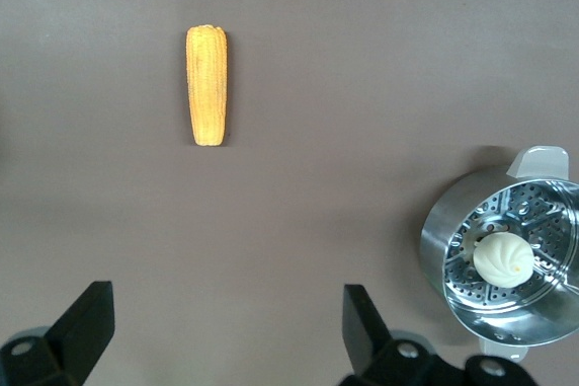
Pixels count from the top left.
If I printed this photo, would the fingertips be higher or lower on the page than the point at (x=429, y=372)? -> higher
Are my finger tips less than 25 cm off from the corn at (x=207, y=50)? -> no
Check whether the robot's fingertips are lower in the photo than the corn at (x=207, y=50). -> yes
